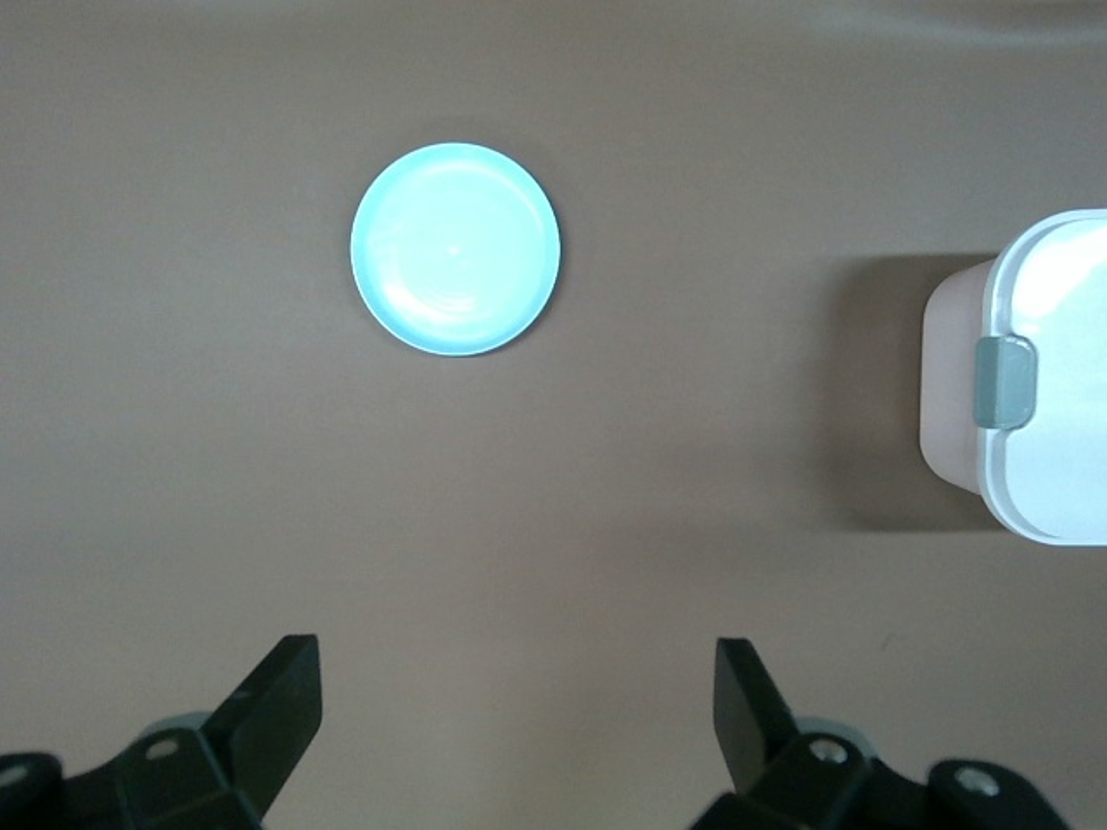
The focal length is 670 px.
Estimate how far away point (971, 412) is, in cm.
50.0
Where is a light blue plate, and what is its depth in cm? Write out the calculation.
Pixel: (455, 246)
Opposite edges: (455, 144), (455, 355)
Apparent size = 355 − 144 = 211 px
Physical size ≈ 18.5 cm
Depth = focal length × physical size ÷ apparent size = 670 × 18.5 ÷ 211 = 58.7 cm
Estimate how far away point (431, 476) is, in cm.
62.7
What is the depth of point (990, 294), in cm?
46.9
